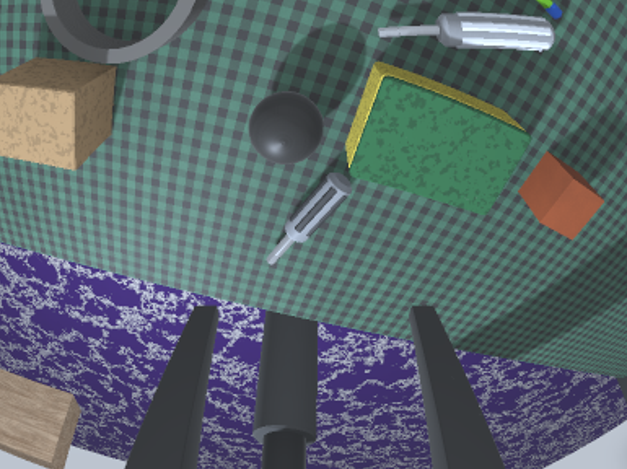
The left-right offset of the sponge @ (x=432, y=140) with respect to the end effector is 5.8cm right.
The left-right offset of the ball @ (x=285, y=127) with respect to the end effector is 1.3cm left.
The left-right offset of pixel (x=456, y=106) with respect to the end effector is 6.8cm right.
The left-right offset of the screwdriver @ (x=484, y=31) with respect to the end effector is 8.5cm right.
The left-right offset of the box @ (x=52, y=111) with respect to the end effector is 13.2cm left.
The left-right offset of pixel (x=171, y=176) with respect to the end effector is 9.4cm left.
